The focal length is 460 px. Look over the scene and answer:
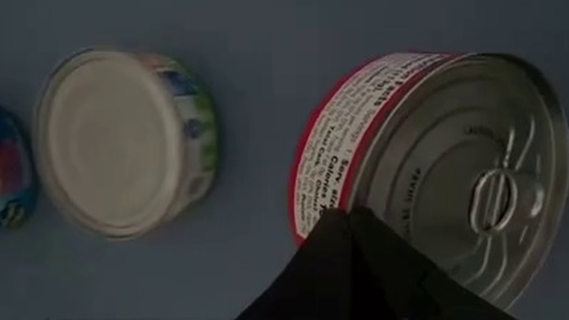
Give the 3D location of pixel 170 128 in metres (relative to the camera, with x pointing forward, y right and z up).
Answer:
(0.187, -0.046, 0.013)

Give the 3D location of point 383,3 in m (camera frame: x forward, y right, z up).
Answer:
(0.176, 0.039, 0.061)

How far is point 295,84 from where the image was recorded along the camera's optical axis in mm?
196

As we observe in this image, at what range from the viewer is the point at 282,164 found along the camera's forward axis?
0.203 m

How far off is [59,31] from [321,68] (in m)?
0.155

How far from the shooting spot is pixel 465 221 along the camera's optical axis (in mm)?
123

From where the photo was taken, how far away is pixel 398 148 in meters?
0.109

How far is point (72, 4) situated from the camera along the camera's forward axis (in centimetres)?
24.5

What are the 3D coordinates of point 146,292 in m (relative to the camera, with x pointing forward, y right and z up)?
(0.247, -0.073, -0.071)

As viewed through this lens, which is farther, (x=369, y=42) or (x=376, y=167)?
(x=369, y=42)

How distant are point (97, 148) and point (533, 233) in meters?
0.176

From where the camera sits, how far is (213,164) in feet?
0.685

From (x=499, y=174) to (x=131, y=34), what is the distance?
18.6 centimetres

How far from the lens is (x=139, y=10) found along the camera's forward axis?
0.226 metres

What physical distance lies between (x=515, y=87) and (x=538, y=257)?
2.15 inches

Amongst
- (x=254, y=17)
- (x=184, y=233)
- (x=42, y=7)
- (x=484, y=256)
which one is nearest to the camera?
(x=484, y=256)

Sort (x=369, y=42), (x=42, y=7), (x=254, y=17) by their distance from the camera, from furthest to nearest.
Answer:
(x=42, y=7)
(x=254, y=17)
(x=369, y=42)

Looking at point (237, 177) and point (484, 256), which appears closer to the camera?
point (484, 256)

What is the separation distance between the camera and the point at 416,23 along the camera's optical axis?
0.172 m

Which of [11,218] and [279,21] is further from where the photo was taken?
[11,218]

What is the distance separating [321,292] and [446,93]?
0.066m

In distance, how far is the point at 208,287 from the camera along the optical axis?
0.229 m

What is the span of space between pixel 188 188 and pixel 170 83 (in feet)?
0.147
